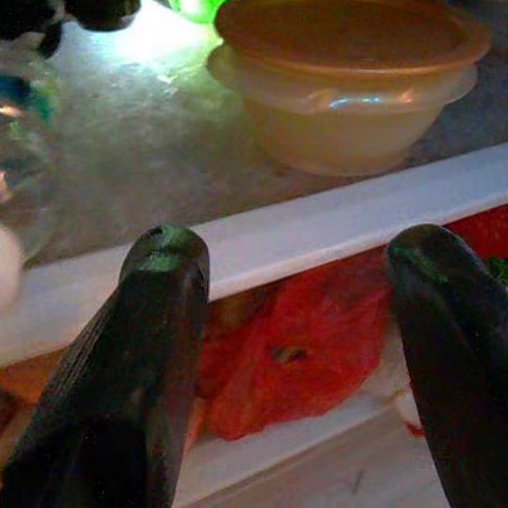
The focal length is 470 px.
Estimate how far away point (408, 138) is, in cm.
23.3
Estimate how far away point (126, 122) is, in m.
0.255
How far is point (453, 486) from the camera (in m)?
0.073
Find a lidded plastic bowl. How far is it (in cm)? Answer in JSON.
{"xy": [340, 73], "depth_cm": 19.6}
